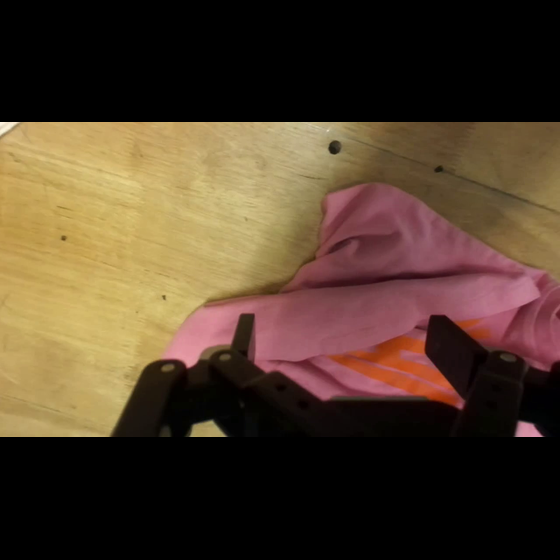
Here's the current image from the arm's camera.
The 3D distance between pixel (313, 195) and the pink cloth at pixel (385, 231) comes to 5.9 cm.
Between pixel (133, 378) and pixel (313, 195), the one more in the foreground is pixel (313, 195).
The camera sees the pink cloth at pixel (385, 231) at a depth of 22.2 cm.
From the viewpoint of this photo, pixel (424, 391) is 24.3 cm away.
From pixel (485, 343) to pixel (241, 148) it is 22.9 cm.
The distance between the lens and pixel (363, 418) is 8.8 cm.
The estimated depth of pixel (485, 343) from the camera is 23.6 cm.
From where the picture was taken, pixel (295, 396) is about 8.7 cm away.
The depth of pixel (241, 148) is 23.4 cm.
